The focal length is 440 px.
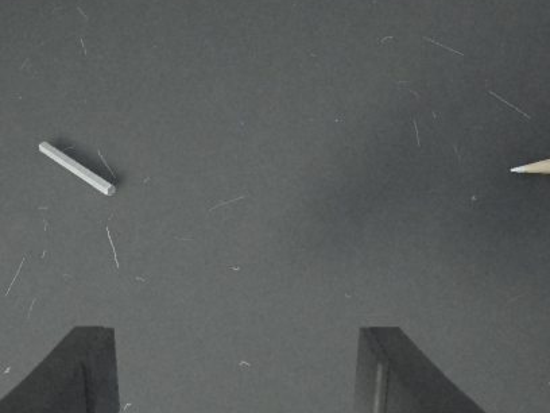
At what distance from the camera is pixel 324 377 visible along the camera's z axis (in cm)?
14.1

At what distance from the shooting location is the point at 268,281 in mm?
165

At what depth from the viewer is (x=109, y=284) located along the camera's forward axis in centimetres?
17.2

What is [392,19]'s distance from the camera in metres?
0.270

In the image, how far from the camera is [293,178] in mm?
198

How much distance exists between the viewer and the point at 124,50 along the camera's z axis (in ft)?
0.958

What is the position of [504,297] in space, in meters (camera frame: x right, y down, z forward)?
(0.075, 0.030, 0.152)

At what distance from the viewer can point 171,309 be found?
162mm

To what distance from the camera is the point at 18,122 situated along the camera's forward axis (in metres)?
0.255

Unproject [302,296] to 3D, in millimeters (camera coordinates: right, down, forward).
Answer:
(10, 32, 160)

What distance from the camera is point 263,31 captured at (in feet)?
0.925
